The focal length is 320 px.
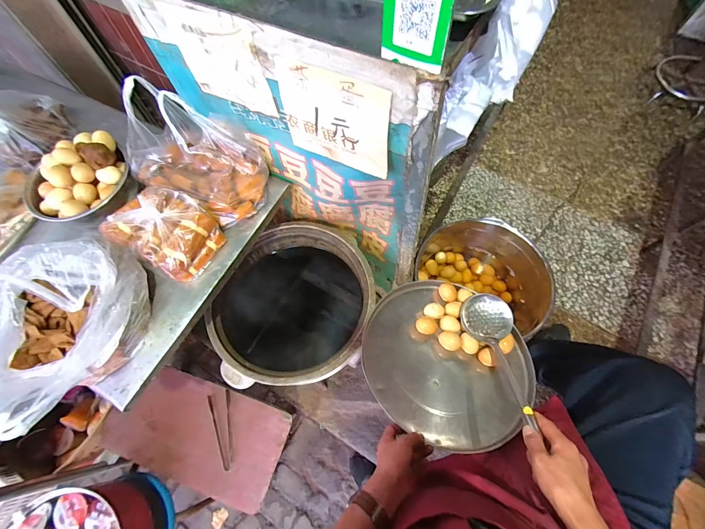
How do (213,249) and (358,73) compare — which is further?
(213,249)

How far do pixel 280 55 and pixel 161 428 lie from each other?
3.702 feet

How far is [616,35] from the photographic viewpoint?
1.70m

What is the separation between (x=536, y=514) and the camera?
1.607 ft

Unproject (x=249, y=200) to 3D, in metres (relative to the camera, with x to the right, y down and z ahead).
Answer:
(-0.237, -0.147, 0.729)

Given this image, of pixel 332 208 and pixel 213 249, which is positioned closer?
pixel 213 249

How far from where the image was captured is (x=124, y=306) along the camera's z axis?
619 mm

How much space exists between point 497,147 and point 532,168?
7.16 inches

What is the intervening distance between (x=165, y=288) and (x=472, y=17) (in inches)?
29.31

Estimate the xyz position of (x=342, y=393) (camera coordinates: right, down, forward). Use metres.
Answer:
(-0.038, 0.512, 1.254)

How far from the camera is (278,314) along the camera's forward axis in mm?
822

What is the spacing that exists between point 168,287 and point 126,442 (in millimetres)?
654

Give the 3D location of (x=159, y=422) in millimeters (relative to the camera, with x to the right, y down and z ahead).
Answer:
(-630, 515, 1029)

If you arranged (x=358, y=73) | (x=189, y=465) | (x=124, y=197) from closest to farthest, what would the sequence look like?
(x=358, y=73), (x=124, y=197), (x=189, y=465)

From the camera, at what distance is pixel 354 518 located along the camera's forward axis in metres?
0.45

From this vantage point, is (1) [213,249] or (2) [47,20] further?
(2) [47,20]

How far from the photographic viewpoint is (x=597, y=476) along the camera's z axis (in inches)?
19.33

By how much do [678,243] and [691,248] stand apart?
41 mm

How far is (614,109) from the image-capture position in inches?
59.58

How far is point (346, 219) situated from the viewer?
85.0 cm

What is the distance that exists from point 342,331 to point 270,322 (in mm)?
195

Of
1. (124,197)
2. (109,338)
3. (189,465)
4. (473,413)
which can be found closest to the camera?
(109,338)

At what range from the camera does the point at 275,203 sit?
0.78 m
